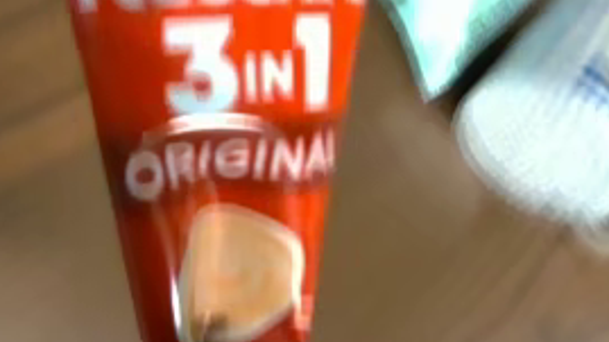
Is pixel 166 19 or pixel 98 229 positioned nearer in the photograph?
pixel 166 19

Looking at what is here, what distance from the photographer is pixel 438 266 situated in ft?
1.105

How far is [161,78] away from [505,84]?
263 mm

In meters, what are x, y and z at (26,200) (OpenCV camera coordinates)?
(-0.089, 0.009, 0.227)

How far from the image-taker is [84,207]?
239mm

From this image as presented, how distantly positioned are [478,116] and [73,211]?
17.7 centimetres

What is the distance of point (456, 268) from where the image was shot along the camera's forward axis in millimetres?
344

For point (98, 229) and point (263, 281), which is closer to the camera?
point (263, 281)

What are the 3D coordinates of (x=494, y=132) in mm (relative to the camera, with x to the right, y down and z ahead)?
(80, -17, 326)

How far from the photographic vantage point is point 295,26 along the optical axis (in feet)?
0.198

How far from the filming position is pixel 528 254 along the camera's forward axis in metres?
0.375

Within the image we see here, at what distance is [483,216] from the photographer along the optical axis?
35.6 centimetres

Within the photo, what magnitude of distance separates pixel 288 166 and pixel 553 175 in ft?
0.923

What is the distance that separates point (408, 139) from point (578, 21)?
8.2 cm

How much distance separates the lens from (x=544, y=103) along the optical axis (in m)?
0.297

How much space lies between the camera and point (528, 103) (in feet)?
0.990

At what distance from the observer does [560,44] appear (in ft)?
1.001

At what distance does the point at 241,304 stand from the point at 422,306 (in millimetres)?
276

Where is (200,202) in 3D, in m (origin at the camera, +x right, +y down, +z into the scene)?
(-0.009, 0.003, 0.062)
